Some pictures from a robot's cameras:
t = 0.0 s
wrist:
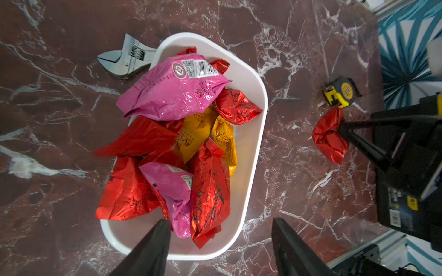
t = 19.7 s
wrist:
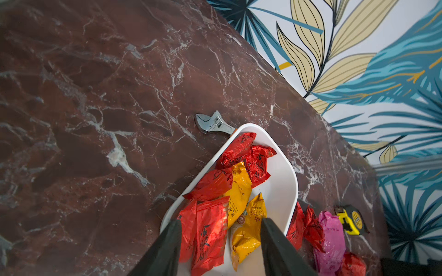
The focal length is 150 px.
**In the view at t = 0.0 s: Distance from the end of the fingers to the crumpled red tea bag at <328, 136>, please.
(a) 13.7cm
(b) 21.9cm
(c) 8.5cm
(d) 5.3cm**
(b)

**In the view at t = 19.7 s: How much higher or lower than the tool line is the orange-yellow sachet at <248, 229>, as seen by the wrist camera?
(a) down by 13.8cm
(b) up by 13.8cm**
(a)

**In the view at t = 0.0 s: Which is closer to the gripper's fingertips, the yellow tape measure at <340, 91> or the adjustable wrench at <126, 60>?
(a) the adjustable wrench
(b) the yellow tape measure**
(a)

